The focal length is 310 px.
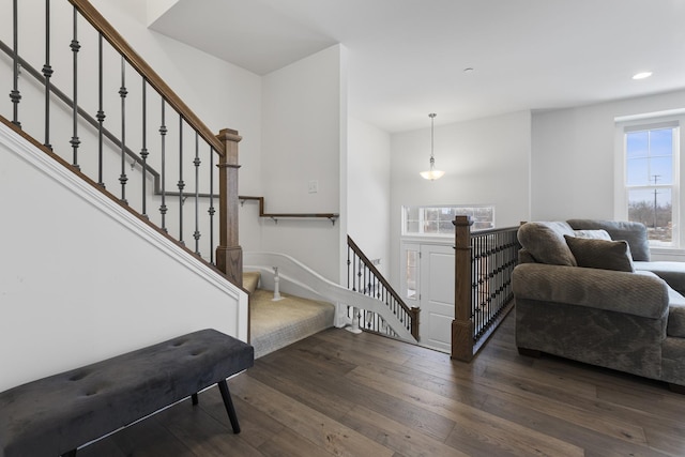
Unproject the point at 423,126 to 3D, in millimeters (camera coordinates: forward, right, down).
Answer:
(5309, 1384, -1742)

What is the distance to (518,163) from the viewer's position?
14.8ft

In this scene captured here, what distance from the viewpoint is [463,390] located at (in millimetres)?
1803

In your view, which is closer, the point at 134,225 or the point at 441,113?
the point at 134,225

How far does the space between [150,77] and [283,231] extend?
189 centimetres

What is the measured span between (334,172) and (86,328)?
2.04m

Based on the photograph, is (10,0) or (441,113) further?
(441,113)

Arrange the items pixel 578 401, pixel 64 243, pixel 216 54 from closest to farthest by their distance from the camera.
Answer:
pixel 64 243 < pixel 578 401 < pixel 216 54

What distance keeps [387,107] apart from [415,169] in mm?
1423

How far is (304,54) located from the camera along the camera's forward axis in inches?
117

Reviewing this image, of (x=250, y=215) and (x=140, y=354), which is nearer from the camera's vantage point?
(x=140, y=354)

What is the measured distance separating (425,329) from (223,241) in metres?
4.14

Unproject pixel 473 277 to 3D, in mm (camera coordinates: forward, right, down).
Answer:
(2412, 1021, 383)

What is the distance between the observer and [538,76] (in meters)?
3.37

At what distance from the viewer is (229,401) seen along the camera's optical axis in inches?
57.4

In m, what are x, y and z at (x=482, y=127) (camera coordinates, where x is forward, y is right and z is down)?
(4.81, 2.17, -1.56)

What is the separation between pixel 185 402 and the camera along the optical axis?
1698 mm

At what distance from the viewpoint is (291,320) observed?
2498mm

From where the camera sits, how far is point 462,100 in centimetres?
407

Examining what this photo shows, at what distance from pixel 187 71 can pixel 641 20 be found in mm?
3809

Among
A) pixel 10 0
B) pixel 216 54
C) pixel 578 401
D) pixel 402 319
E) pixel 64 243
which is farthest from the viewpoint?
pixel 402 319

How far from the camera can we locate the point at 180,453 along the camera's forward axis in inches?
52.4

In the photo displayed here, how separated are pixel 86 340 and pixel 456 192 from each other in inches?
191
